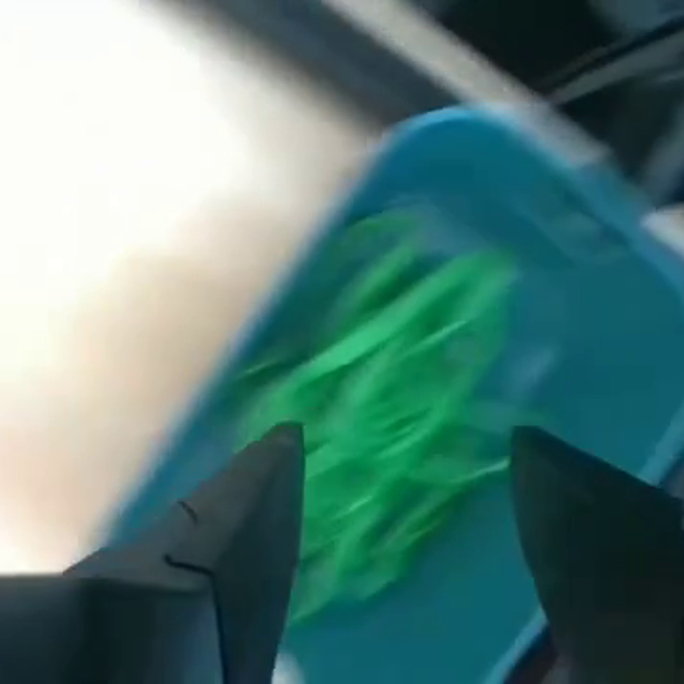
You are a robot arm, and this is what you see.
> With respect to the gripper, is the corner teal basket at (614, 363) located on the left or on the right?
Confirmed: right.
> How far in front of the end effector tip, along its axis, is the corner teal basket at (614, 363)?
Close to 2.7 in.
